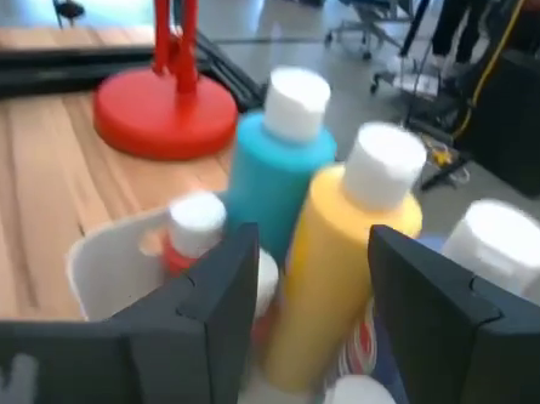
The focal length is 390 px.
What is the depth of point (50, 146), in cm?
35.5
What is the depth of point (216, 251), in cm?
8.6
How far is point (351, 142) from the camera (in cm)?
215.5
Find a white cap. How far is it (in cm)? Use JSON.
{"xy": [387, 157], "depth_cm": 14.1}
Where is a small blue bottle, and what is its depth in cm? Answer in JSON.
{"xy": [284, 142], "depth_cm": 17.9}
